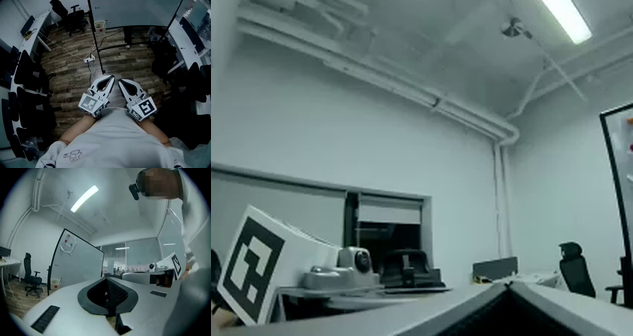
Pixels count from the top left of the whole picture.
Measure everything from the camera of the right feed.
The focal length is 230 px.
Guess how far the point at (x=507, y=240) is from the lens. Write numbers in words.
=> three hundred one centimetres
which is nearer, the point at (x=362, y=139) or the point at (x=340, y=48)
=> the point at (x=340, y=48)
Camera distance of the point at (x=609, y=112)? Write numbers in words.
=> sixty-six centimetres
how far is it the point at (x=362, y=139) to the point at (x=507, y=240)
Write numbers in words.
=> two hundred thirty-two centimetres
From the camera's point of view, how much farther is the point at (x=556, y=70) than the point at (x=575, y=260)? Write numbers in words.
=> ninety-one centimetres
